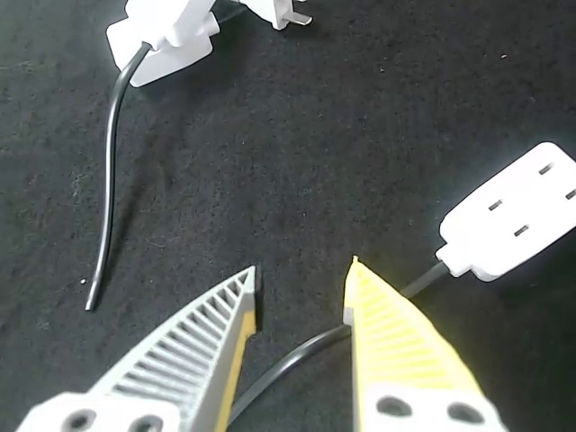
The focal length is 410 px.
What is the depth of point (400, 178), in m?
0.16
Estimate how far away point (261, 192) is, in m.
0.17
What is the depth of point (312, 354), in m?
0.14
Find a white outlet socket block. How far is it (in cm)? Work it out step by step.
Position in the image: (517, 211)
Endpoints: (487, 182), (537, 253)
Span in the image = sqrt((537 - 487)^2 + (253 - 182)^2) = 87 px
Real span: about 2.7 cm
Distance = focal length * real span / span in the image = 410 * 2.7 / 87 = 12.7 cm
